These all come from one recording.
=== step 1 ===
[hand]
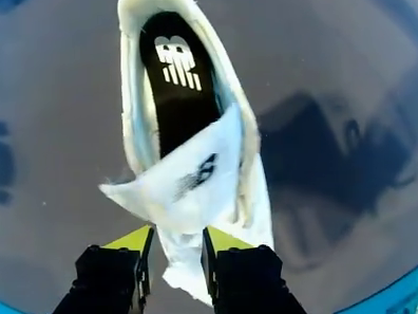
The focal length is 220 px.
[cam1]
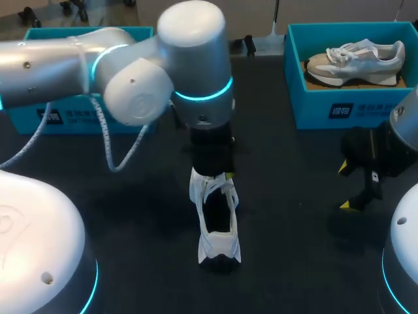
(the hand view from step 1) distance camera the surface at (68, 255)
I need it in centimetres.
Approx. 23.4 cm
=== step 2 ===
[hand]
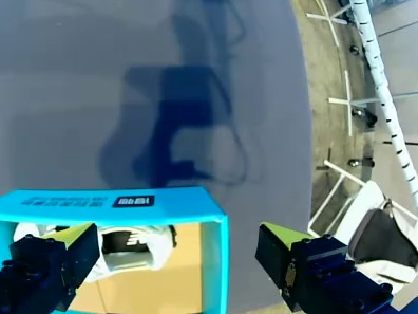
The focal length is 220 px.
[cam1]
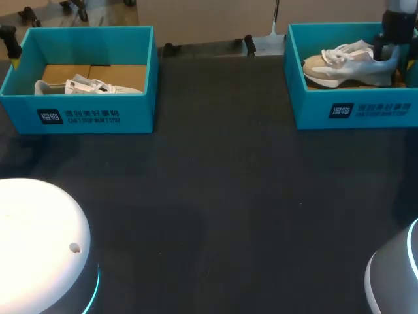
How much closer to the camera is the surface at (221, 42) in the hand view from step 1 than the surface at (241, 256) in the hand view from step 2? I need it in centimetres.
20.1 cm
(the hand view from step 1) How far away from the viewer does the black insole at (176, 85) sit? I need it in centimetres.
Approx. 18.3 cm
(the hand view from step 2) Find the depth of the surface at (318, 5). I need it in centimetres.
Approx. 125.5 cm
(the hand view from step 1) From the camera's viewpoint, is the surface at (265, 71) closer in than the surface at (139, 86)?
No
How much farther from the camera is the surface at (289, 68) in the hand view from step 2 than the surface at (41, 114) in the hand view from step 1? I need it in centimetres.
18.2 cm
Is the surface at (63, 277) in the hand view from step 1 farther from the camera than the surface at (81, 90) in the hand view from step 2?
No
